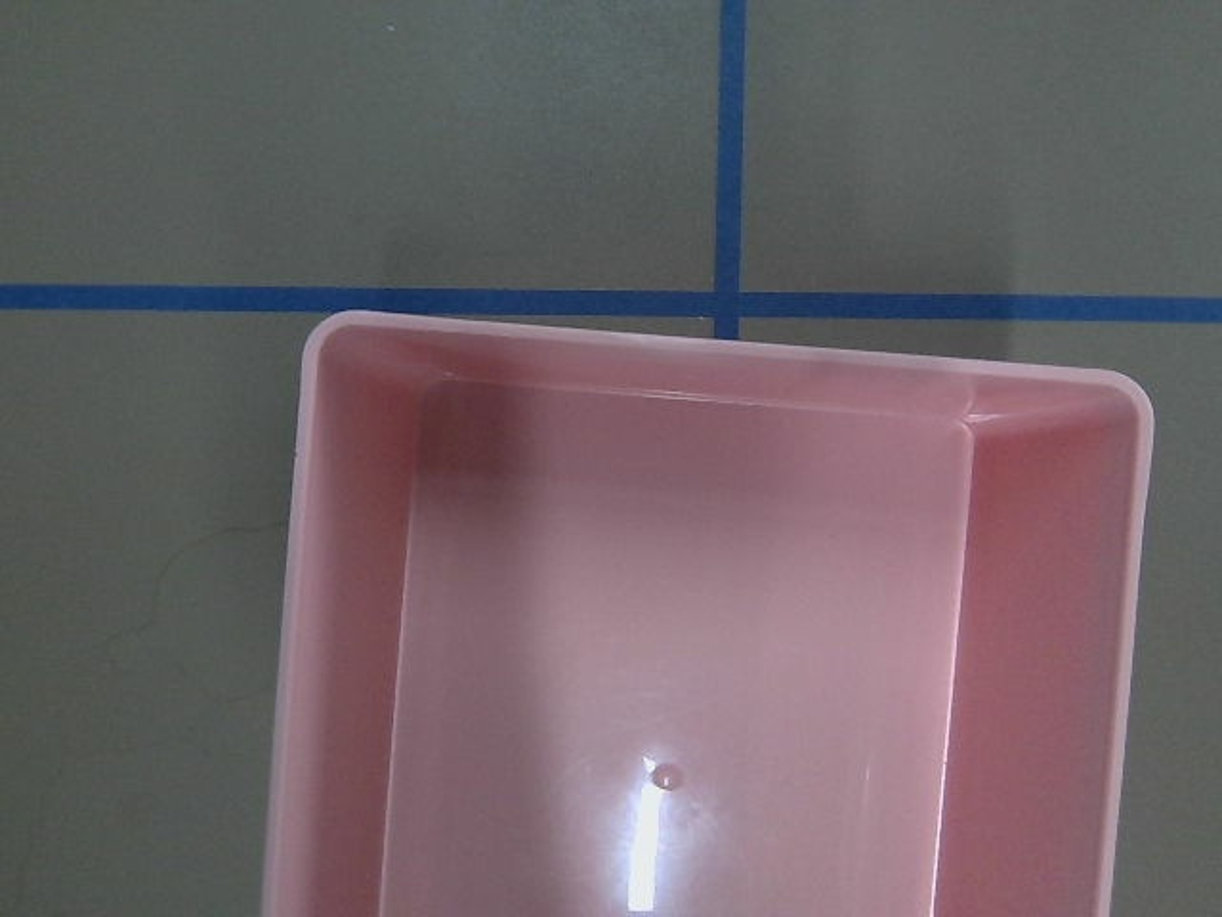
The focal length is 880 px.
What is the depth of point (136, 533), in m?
0.360
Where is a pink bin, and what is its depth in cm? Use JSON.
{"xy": [673, 629], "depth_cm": 35.3}
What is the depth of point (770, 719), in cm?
35.3
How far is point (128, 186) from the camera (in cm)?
35.7
